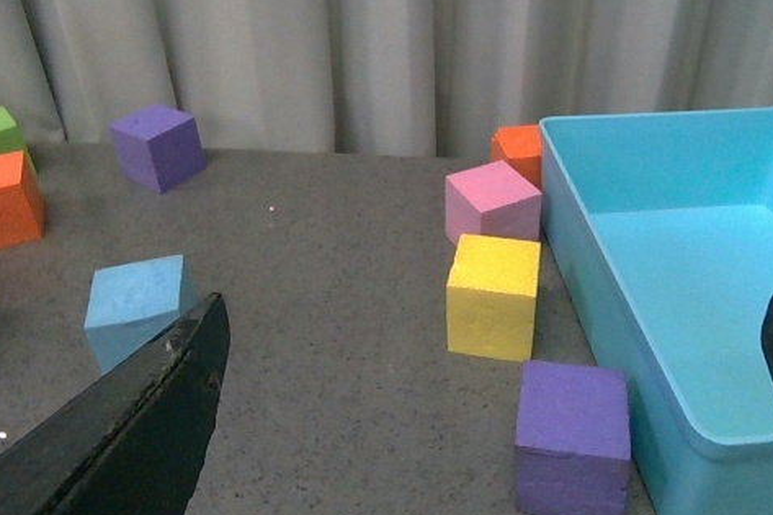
[request] Is the purple cube @ <571, 427> on the left or right of the gripper as seen in the photo?
[reply] Right.
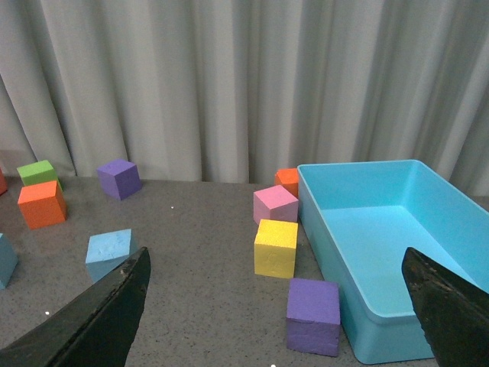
[request] Is the purple cube @ <313, 305> on the left or right of the gripper as seen in the photo?
[reply] Right.
